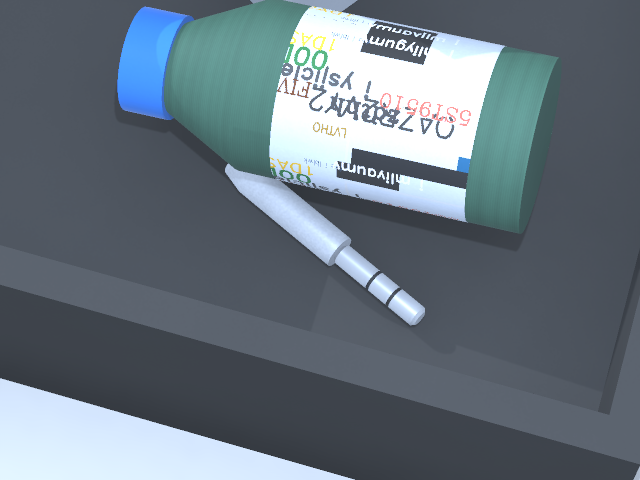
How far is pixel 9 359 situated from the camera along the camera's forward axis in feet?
1.88

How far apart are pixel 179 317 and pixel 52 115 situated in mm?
125

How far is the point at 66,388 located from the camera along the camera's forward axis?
0.58 m

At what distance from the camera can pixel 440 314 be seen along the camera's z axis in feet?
1.96

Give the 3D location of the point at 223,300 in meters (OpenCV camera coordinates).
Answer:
(-0.027, 0.017, 0.598)

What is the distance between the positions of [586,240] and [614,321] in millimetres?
26

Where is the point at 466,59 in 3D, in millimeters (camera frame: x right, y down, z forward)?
(39, -48, 566)

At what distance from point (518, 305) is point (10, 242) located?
145mm

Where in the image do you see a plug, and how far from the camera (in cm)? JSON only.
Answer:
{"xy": [323, 239], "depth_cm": 59.6}

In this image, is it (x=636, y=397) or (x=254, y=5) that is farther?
(x=254, y=5)

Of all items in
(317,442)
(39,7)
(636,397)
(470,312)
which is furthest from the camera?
(39,7)

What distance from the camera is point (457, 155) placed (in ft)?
1.84

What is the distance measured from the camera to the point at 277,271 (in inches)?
23.71

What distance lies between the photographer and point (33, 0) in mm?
637

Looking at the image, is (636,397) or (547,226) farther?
(547,226)

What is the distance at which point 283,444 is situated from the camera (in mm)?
571

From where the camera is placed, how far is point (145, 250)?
604 mm

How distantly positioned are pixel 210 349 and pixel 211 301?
0.08 m
